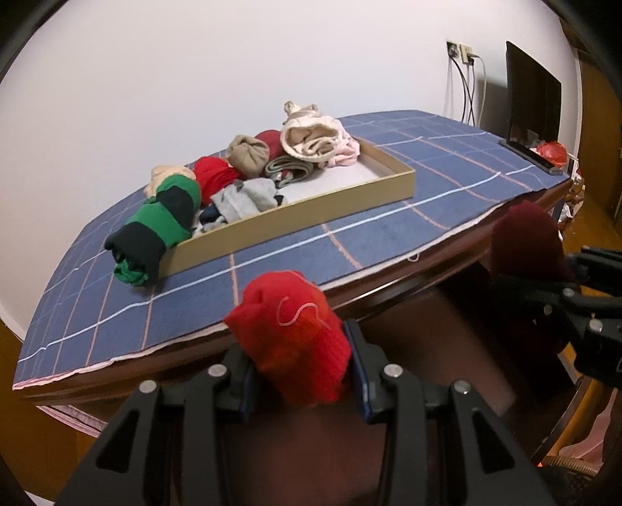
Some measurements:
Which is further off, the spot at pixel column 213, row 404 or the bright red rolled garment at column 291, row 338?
The bright red rolled garment at column 291, row 338.

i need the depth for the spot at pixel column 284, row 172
27.8 centimetres.

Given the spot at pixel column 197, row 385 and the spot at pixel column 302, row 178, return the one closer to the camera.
The spot at pixel column 197, row 385.

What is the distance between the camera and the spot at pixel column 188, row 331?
15.9 centimetres.

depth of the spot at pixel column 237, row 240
20.9 centimetres.

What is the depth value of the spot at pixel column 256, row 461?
19.9 centimetres.

